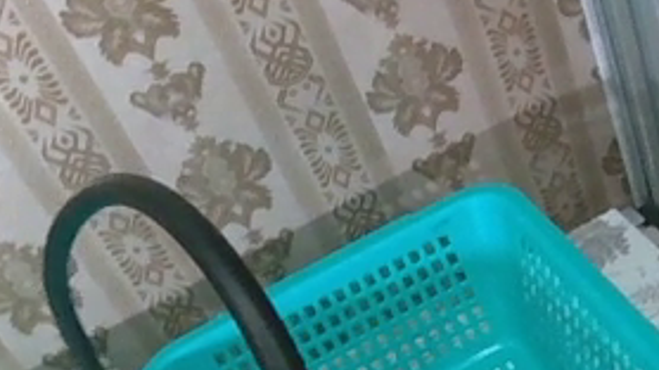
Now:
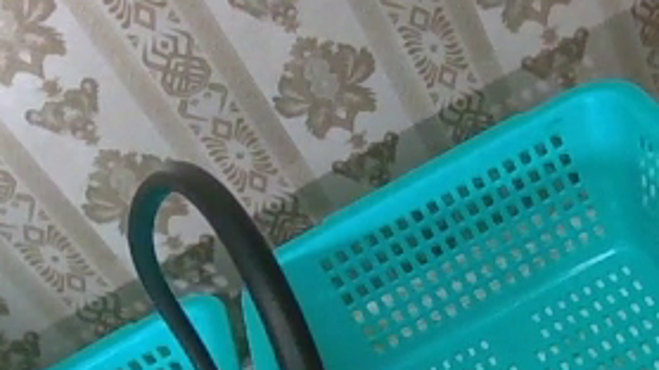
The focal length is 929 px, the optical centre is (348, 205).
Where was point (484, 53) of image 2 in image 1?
[377, 155]
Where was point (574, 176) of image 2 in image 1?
[461, 275]
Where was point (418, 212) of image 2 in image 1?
[311, 307]
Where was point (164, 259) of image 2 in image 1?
[56, 352]
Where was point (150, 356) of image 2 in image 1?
out of view
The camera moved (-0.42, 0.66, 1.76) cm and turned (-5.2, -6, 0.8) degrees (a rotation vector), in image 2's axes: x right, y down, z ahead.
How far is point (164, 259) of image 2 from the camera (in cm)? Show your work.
Same point in image 1: (56, 352)
Lens distortion: small
Without the rotation = (56, 352) rotated by (5.2, 6, -0.8) degrees = (164, 267)
Disparity in y = 267 - 259 = 8 px, too small to triangulate
Estimated depth: about 62.9 cm
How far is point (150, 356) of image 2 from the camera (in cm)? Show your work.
Same point in image 1: out of view, so can't triangulate
Estimated depth: about 58.4 cm
